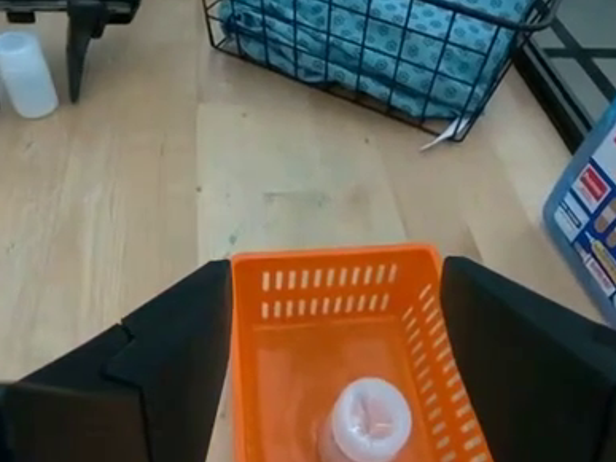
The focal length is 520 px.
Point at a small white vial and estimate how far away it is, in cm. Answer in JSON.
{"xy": [19, 61], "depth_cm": 37.2}
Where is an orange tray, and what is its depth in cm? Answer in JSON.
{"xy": [338, 313], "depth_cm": 30.0}
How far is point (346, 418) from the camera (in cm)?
21.3
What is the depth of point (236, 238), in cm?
33.9
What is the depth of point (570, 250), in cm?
33.5
